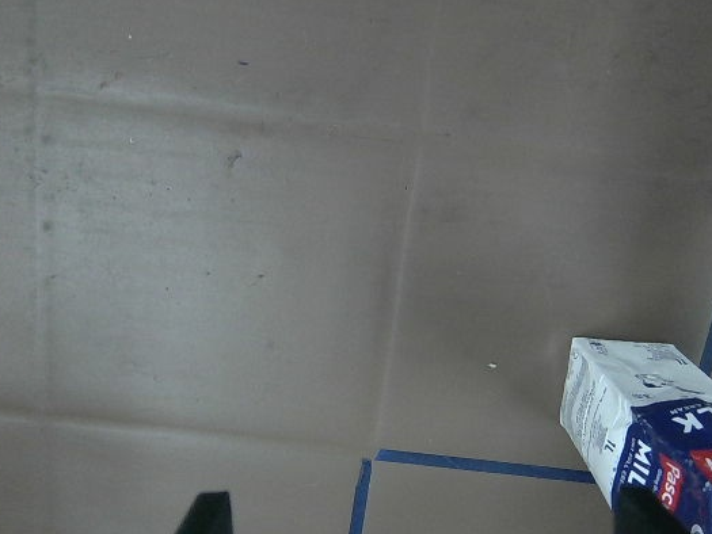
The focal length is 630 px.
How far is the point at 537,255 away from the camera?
0.433 meters

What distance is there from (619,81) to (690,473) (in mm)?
246

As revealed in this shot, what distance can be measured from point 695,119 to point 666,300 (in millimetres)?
124

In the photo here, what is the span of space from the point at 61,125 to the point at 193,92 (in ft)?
0.296

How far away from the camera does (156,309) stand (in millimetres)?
448

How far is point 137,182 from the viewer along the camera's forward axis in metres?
0.427

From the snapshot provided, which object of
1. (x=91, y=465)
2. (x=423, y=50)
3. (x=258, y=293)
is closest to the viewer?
(x=423, y=50)

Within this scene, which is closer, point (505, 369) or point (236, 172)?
point (236, 172)

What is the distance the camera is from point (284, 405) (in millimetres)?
463

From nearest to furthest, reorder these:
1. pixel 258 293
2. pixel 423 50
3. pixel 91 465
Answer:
pixel 423 50, pixel 258 293, pixel 91 465

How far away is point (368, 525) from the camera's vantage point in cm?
48.4

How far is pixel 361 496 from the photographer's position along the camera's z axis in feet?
1.571

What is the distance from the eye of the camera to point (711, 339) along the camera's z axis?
1.458ft

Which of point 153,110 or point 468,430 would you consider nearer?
point 153,110

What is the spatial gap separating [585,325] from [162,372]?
30.5 cm

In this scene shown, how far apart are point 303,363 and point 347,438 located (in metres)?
0.067

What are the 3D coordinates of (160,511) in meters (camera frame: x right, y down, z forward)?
(-0.150, 0.188, 0.486)

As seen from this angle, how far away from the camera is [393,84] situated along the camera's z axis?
16.09 inches

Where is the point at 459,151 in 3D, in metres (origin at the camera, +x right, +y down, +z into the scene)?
(0.068, -0.077, 0.417)

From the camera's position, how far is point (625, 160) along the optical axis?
41.6 cm

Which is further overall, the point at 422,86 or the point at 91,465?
the point at 91,465

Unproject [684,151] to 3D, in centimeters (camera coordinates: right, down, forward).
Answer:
(21.8, -7.7, 41.4)

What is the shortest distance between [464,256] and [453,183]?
0.051 m
